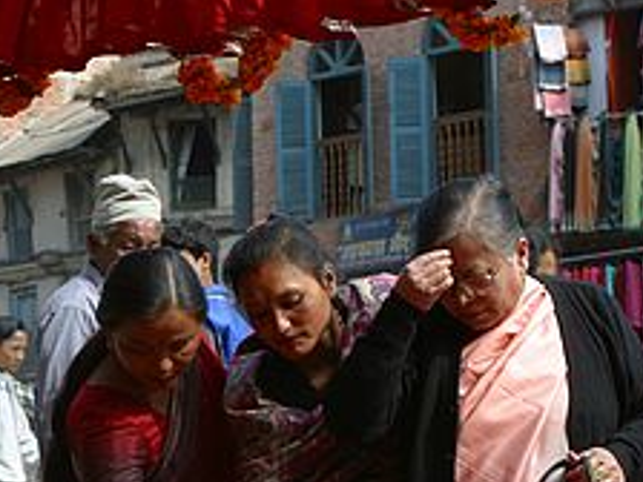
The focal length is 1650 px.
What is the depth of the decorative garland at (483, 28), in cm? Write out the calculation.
Edge pixels: (440, 26), (528, 26)
True size ≈ 14.9 cm
Size in pixels = 528 - 440 = 88 px
Distance = focal length × true size / size in pixels = 1650 × 14.9 / 88 = 279.4 cm
